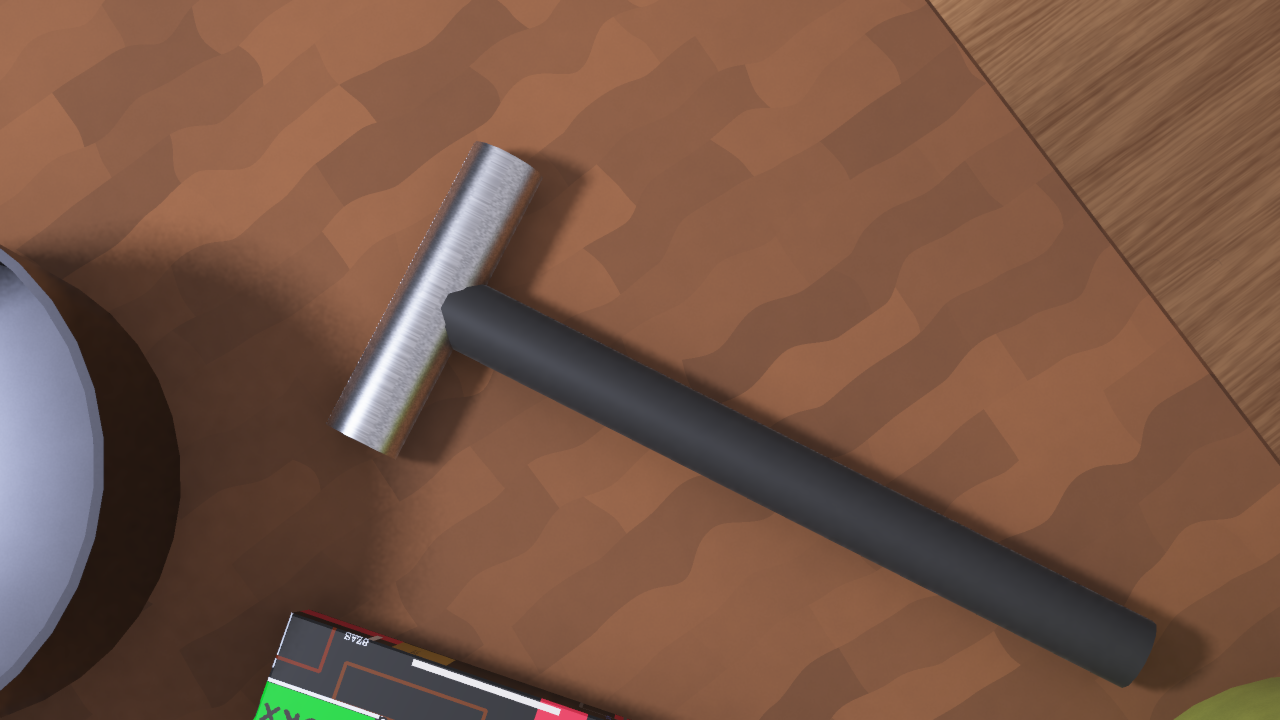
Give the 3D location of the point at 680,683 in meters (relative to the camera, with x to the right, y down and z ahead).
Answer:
(0.014, 0.111, 0.589)

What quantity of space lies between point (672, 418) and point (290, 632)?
5.66 inches

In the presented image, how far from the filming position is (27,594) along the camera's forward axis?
0.588 m

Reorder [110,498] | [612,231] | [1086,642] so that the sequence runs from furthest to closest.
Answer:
[612,231] → [1086,642] → [110,498]

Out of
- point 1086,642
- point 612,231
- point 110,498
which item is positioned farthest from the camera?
point 612,231

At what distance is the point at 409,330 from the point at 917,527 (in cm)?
18.2

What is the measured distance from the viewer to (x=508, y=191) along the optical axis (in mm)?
583

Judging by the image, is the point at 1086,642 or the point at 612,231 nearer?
the point at 1086,642

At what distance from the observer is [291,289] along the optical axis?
1.982 ft

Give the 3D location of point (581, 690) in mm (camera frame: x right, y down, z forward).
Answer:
(-20, 114, 589)

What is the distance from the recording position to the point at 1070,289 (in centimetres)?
60.5

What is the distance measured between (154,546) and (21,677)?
78 millimetres

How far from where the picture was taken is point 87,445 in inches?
23.37

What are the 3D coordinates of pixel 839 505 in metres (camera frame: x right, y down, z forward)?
(0.067, 0.049, 0.571)

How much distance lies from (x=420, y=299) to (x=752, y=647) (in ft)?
0.542

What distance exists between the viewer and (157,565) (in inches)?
22.98

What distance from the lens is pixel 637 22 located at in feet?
2.019

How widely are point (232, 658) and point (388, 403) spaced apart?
106 mm

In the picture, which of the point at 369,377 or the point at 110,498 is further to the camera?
the point at 369,377

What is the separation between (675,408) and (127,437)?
0.579 ft

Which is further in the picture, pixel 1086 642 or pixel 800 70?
pixel 800 70

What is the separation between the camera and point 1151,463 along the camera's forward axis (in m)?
0.598

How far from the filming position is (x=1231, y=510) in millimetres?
597
